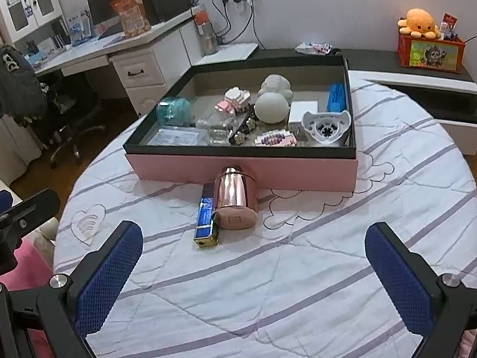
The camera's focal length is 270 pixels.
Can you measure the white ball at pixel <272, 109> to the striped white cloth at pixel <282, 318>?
Roughly 10.3 inches in a straight line.
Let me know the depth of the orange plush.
Close to 36.6 inches.
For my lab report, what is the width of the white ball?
1.8 inches
